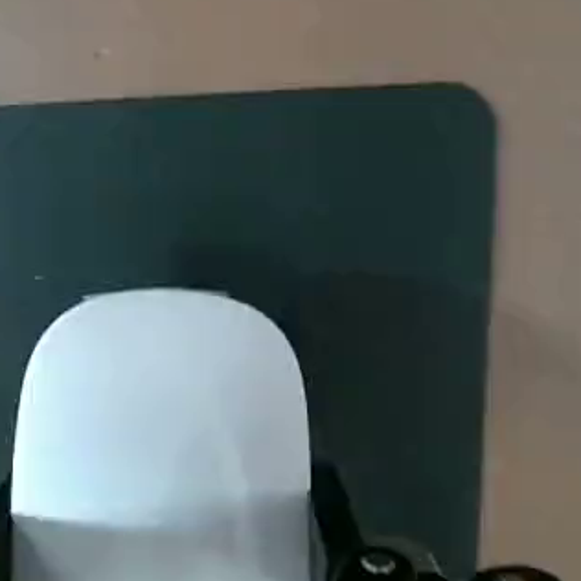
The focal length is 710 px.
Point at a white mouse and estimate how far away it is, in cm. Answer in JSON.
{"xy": [160, 462], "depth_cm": 13.0}
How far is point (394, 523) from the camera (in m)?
0.176
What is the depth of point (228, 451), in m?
0.131
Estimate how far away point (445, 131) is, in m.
0.151
